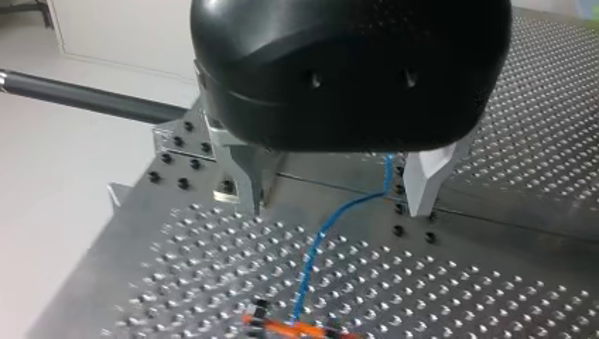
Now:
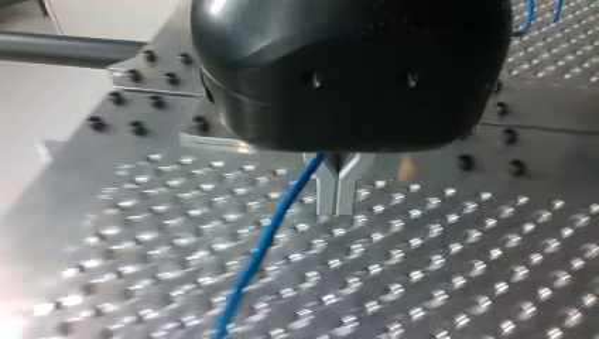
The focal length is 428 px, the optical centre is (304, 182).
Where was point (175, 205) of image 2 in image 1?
[210, 242]
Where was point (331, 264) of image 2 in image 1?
[309, 289]
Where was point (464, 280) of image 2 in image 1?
[387, 306]
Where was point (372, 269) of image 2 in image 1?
[333, 294]
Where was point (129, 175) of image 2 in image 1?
[178, 217]
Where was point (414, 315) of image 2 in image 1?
[355, 324]
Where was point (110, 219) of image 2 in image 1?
[168, 247]
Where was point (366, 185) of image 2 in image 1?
[335, 239]
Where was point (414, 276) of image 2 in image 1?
[358, 301]
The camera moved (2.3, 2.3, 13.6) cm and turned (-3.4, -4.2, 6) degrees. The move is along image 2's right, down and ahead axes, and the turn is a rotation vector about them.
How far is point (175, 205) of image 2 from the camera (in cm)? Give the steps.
Same point in image 1: (210, 242)
Lens distortion: small
With the camera's turn undone = (210, 242) rotated by (3.4, 4.2, -6) degrees = (248, 223)
Parallax in x = 248 - 175 = 73 px
Pixels from centre = 248 - 304 = -56 px
Depth = (focal length * move right - pixels from centre * move ahead) / parallax = (428 * 2.3 - (-56) * 13.6) / 73 = (984.4 - (-761.6)) / 73 = 1746 / 73 = 23.9 cm
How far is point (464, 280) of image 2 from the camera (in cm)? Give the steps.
Same point in image 1: (387, 306)
Lens distortion: small
With the camera's turn undone = (387, 306) rotated by (3.4, 4.2, -6) degrees = (430, 270)
Parallax in x = 430 - 464 = -34 px
Pixels from centre = 430 - 304 = 126 px
Depth = (focal length * move right - pixels from centre * move ahead) / parallax = (428 * 2.3 - 126 * 13.6) / (-34) = (984.4 - 1713.6) / (-34) = -729.2 / (-34) = 21.4 cm
